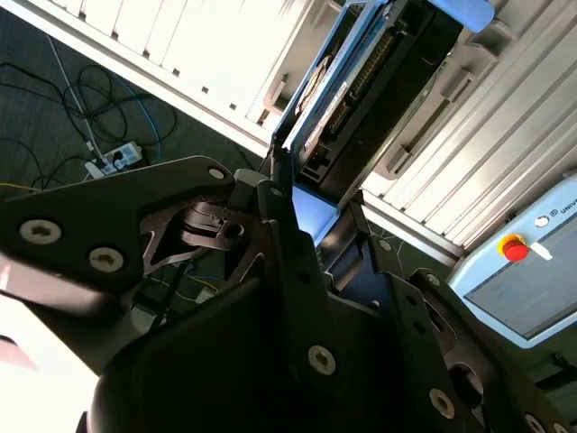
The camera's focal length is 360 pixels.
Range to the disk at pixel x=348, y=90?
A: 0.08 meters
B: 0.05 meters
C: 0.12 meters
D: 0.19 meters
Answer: C: 0.12 meters
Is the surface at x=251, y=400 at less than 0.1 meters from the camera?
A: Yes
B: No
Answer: A: Yes
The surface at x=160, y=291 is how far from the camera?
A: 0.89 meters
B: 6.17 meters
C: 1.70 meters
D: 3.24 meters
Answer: C: 1.70 meters
